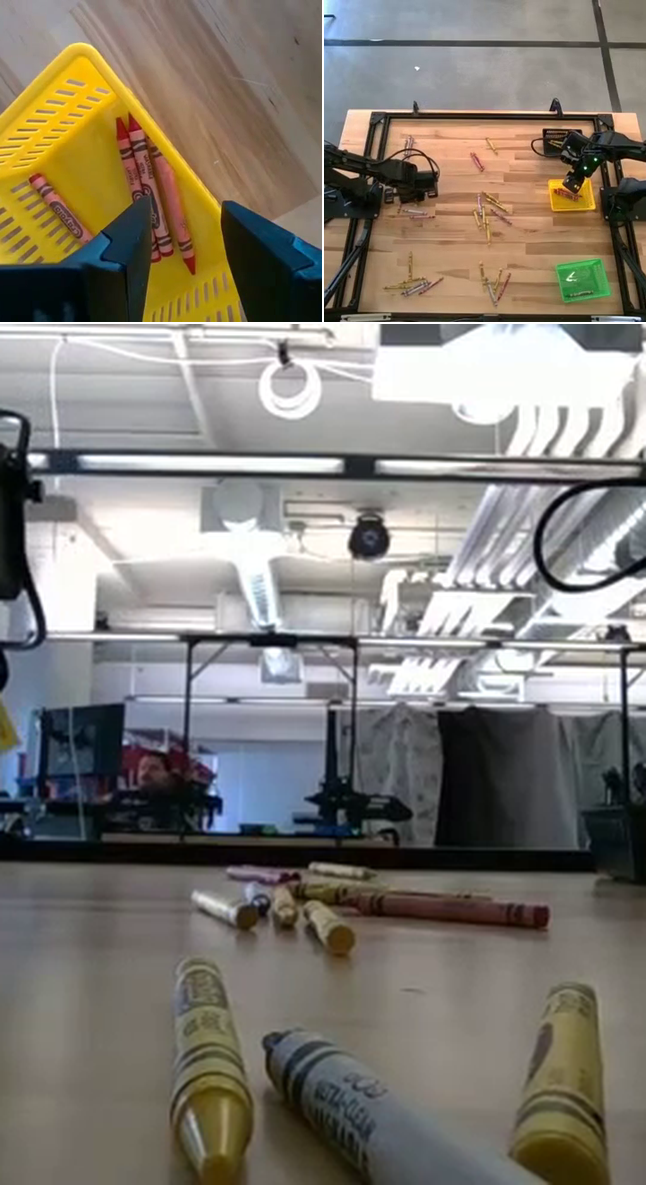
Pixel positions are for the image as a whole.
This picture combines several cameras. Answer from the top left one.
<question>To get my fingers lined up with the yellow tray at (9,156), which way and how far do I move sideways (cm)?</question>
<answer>Left by 9.4 cm</answer>
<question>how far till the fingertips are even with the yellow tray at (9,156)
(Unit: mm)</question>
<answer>Approx. 49 mm</answer>
